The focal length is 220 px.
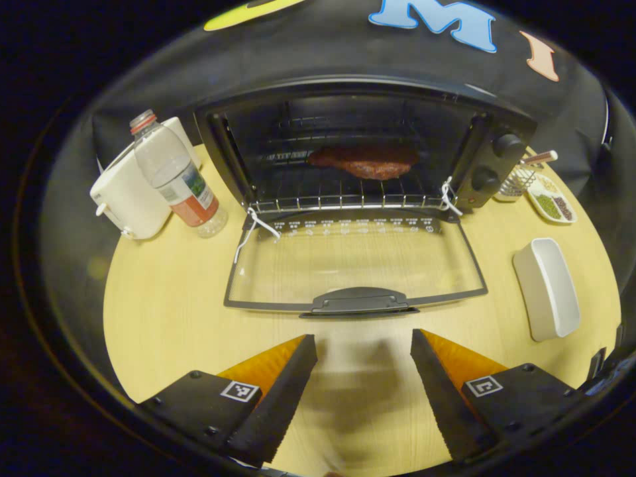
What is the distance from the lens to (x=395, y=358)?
0.17 m

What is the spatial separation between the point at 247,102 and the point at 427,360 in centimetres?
24.8

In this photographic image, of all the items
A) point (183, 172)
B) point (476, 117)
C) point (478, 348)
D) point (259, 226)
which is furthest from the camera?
point (259, 226)

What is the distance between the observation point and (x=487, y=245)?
216 millimetres

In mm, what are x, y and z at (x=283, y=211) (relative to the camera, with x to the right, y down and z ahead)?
(-41, -37, 247)

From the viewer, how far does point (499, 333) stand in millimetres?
150

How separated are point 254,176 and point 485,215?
331 mm

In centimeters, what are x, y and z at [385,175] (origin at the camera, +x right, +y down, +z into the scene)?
(7.0, -7.9, 21.2)

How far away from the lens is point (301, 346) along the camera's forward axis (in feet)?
0.42

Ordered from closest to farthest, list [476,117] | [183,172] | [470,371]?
1. [470,371]
2. [476,117]
3. [183,172]

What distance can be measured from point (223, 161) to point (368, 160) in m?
0.16

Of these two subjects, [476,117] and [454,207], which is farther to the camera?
[454,207]

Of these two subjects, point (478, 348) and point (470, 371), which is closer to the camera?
point (470, 371)

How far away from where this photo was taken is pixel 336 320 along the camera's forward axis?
0.668 feet

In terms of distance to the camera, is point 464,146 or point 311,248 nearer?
point 464,146

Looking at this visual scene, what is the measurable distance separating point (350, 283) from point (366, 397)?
0.470 ft

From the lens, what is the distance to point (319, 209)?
243 millimetres

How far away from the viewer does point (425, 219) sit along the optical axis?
0.836 ft

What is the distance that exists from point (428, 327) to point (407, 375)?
63mm

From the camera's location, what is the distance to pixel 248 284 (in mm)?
242

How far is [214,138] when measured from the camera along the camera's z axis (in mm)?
168

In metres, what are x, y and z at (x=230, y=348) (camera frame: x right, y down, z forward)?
(-0.108, 0.139, 0.198)

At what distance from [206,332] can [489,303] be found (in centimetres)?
34.4
